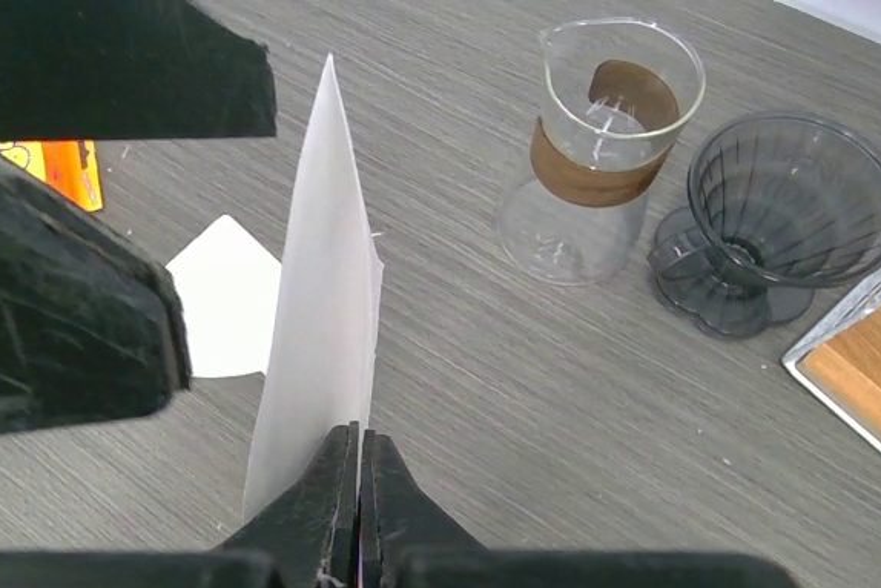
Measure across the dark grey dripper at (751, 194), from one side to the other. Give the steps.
Actual span ~ 10.0 cm
Edges: (714, 134), (812, 293)
Apparent span = sqrt((812 - 714)**2 + (293 - 134)**2) = 187 px
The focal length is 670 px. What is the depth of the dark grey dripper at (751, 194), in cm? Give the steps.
Distance from the camera = focal length * actual span / apparent span = 670 * 10.0 / 187 = 35.8 cm
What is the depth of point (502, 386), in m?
0.397
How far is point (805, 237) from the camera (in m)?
0.372
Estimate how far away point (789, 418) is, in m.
0.379
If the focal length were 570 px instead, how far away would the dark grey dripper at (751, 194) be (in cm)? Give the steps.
Distance from the camera = focal length * actual span / apparent span = 570 * 10.0 / 187 = 30.5 cm
